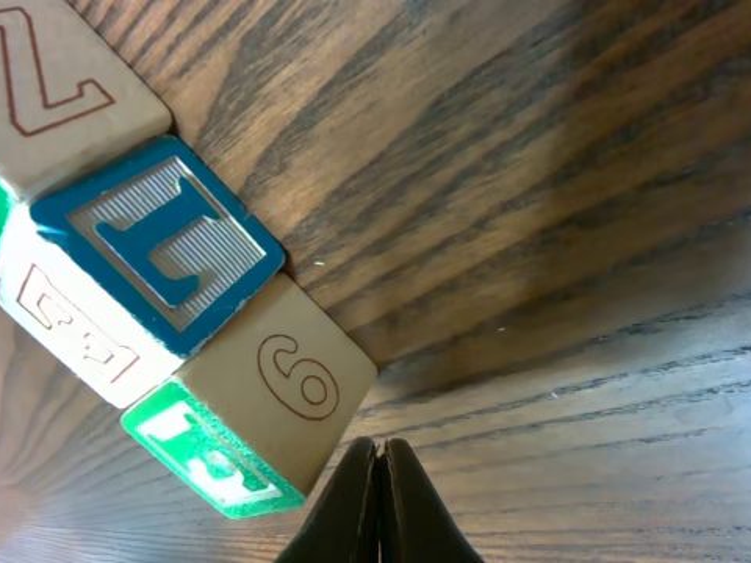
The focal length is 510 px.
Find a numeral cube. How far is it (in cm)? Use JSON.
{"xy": [143, 255], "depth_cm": 7.5}
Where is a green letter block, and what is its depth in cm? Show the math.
Pixel: (182, 432)
Endpoints: (145, 399), (268, 512)
Apparent size = √((268 − 145)² + (512 − 399)²) = 167 px
Real size ≈ 2.9 cm
Depth = focal length × real size / apparent size = 510 × 2.9 / 167 = 8.9 cm
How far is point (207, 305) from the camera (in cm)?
7.9
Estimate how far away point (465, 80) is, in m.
0.064
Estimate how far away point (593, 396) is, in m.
0.085
